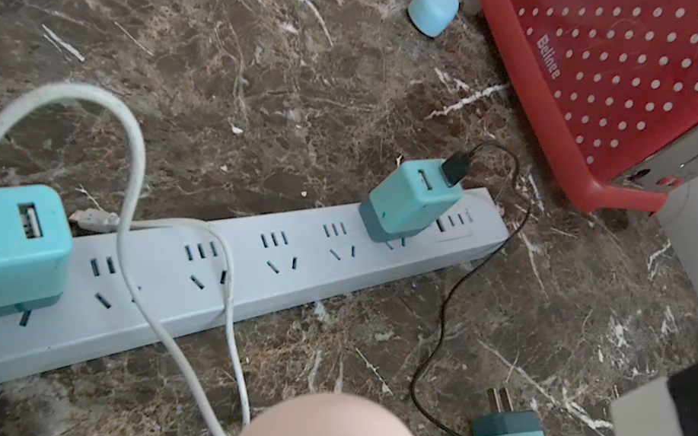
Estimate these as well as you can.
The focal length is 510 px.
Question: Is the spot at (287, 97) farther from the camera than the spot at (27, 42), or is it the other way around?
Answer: The spot at (287, 97).

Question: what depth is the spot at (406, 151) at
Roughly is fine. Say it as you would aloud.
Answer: Four hundred twenty-three millimetres.

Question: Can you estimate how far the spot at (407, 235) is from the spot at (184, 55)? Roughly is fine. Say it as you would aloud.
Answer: One hundred seventy-eight millimetres.

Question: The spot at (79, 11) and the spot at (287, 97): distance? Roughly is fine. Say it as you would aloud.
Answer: One hundred thirty-five millimetres.

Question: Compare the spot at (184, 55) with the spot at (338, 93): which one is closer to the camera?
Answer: The spot at (184, 55).

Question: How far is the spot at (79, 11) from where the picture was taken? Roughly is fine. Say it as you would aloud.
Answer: Three hundred five millimetres.

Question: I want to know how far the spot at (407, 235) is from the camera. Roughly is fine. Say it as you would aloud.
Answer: Three hundred eighteen millimetres.

